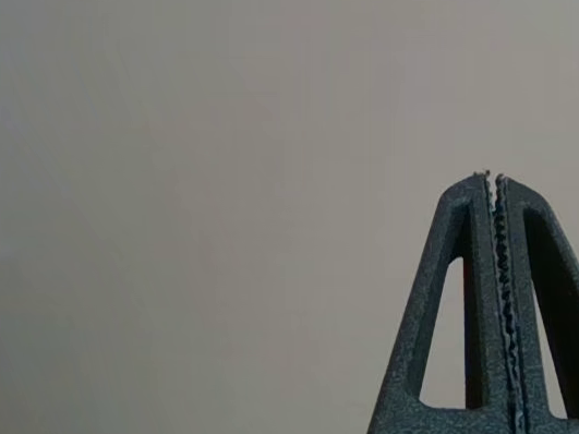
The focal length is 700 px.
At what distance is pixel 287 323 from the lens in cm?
76.7

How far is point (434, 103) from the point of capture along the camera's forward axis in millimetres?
592

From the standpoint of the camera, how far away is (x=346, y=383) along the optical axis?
31.99 inches

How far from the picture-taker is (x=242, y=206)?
683mm

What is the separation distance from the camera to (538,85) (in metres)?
0.568

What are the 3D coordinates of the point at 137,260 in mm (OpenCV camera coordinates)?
(-145, 44, 737)

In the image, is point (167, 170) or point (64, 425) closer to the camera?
point (167, 170)

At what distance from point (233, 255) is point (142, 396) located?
247mm

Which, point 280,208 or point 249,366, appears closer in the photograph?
point 280,208

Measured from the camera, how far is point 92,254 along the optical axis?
74.0 cm

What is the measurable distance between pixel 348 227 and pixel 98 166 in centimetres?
23.1

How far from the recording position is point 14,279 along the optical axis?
2.525 feet

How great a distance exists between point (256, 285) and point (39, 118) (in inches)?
9.84

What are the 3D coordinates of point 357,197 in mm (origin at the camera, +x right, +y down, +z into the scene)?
(64, -17, 660)

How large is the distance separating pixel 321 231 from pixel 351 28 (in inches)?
8.11

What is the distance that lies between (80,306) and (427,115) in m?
0.420

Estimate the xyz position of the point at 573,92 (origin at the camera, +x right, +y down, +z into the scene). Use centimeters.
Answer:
(23.9, -10.6, 56.7)

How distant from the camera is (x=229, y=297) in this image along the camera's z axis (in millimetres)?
751

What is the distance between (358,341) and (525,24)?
1.272ft

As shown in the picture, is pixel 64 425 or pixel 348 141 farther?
pixel 64 425

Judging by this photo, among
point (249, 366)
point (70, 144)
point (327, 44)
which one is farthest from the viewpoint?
point (249, 366)

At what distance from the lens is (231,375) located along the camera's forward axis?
822mm

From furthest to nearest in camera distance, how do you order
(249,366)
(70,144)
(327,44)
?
1. (249,366)
2. (70,144)
3. (327,44)
